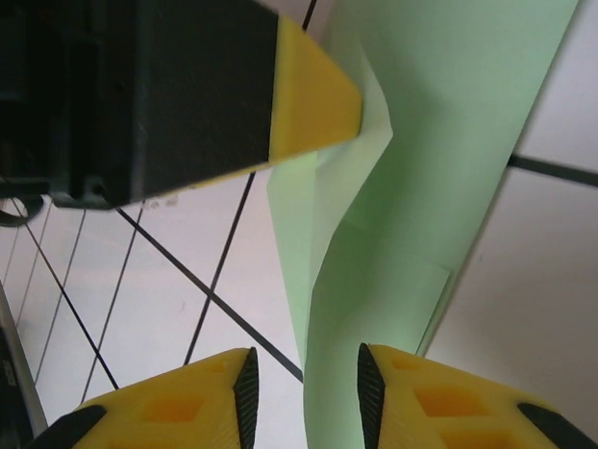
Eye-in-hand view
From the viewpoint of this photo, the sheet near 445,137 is 0.12 m away.
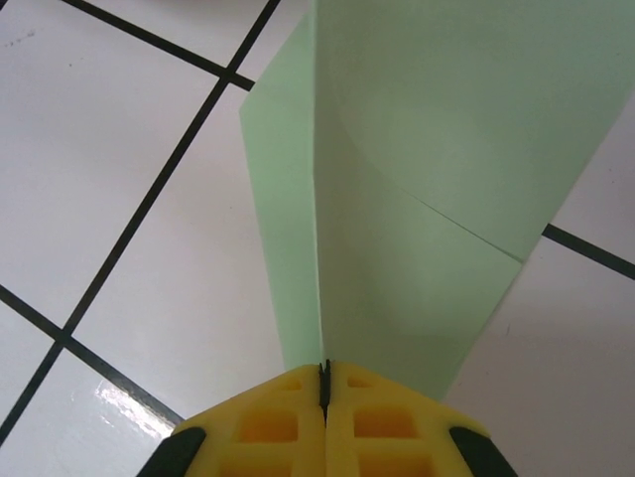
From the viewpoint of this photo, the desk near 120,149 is 0.13 m away.
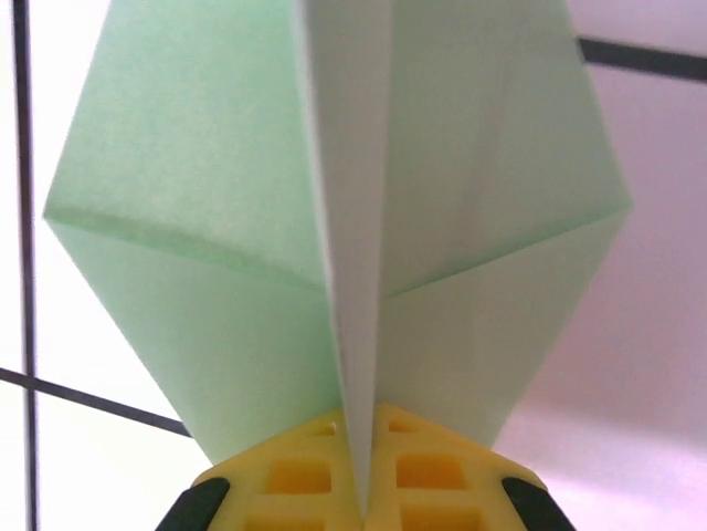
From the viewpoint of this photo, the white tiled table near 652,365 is 0.09 m away.
